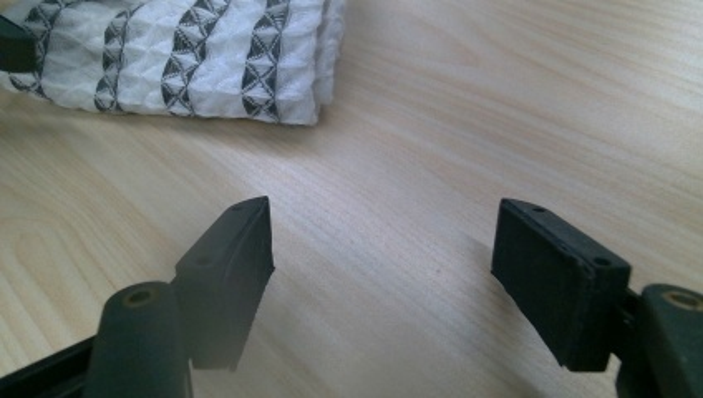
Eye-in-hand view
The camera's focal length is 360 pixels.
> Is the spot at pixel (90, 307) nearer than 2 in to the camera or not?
no
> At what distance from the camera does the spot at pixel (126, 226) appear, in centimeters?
I'd say 12.8 cm.
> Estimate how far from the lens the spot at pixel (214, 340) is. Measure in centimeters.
Roughly 6.4 cm.
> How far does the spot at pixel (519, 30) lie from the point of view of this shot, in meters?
Roughly 0.158 m from the viewpoint.
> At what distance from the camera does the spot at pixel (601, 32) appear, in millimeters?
That's 153 mm.
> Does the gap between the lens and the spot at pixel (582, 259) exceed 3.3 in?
no
